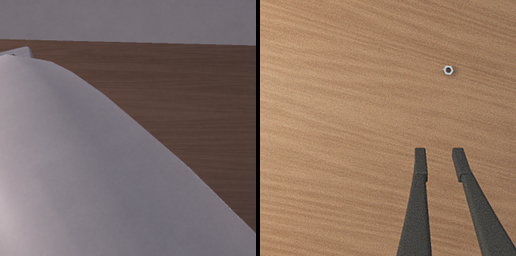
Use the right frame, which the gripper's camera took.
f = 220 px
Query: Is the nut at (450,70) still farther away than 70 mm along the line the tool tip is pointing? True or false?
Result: true
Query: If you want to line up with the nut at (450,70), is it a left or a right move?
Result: right
